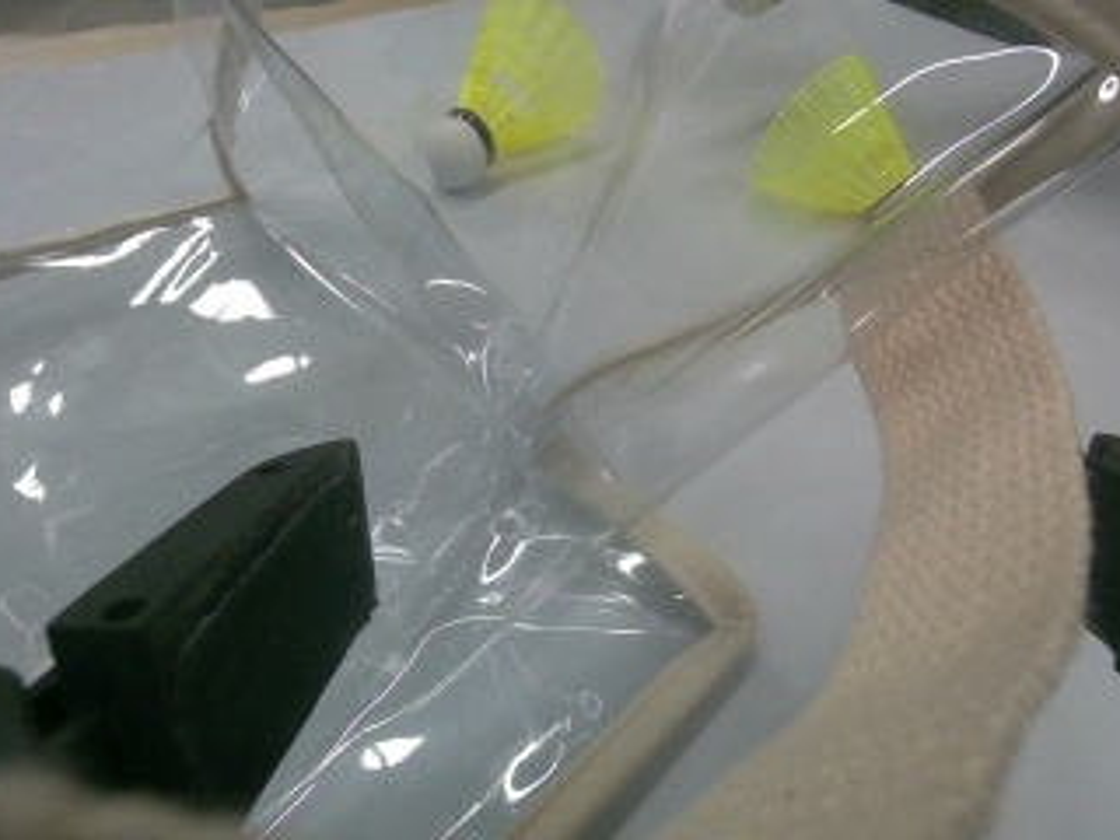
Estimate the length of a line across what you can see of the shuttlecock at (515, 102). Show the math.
True size ≈ 4.8 cm
Edge pixels: (466, 77), (572, 131)
Size in pixels = sqrt((572 - 466)^2 + (131 - 77)^2) = 119 px
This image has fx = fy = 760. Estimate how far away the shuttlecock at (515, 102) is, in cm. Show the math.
Depth = focal length * true size / size in pixels = 760 * 4.8 / 119 = 30.7 cm
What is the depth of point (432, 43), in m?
0.41
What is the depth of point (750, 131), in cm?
37.4
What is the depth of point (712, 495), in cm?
20.0
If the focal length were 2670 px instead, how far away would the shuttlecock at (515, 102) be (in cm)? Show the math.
Depth = focal length * true size / size in pixels = 2670 * 4.8 / 119 = 107.7 cm
